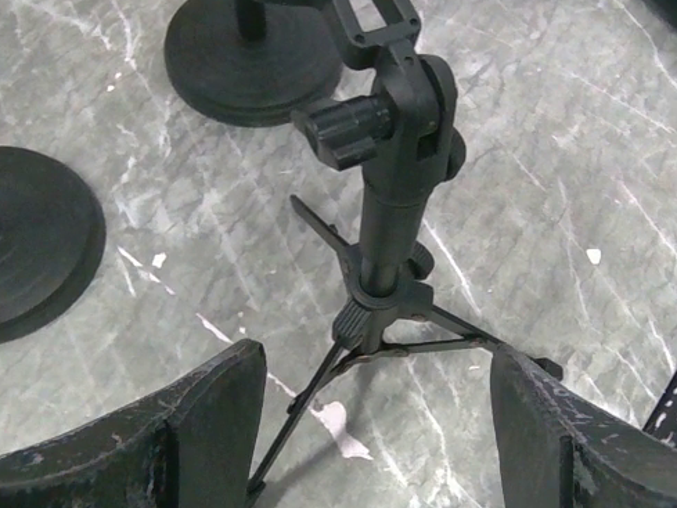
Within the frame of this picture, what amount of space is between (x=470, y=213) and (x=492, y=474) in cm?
14.7

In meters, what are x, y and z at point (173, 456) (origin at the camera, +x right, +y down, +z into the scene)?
(-0.025, 0.031, 0.092)

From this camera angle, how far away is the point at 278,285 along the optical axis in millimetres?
325

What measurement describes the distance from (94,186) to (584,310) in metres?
0.282

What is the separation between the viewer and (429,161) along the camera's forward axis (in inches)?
5.83

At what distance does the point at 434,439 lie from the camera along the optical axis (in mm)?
289

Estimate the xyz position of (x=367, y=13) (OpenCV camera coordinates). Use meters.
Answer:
(0.021, -0.164, 0.416)

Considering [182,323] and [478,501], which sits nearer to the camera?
[478,501]

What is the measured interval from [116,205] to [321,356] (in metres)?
0.142

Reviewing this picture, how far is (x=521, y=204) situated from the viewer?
0.351 metres

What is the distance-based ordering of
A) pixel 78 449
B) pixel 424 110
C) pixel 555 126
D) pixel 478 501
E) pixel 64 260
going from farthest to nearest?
pixel 555 126 → pixel 64 260 → pixel 478 501 → pixel 424 110 → pixel 78 449

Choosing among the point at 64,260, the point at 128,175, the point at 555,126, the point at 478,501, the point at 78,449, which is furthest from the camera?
the point at 555,126

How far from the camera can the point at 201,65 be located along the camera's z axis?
14.50 inches

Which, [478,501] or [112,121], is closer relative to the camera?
[478,501]

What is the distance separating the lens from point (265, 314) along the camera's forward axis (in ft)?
1.040

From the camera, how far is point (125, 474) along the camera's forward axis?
0.253 ft

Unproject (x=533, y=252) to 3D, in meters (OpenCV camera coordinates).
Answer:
(0.113, -0.001, 0.337)

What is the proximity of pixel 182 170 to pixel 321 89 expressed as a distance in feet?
0.319

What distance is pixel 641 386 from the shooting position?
0.992 feet

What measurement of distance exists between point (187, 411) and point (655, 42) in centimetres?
44.2

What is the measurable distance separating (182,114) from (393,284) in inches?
8.34

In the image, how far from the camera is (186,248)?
0.333 m

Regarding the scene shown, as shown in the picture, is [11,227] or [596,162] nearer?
[11,227]
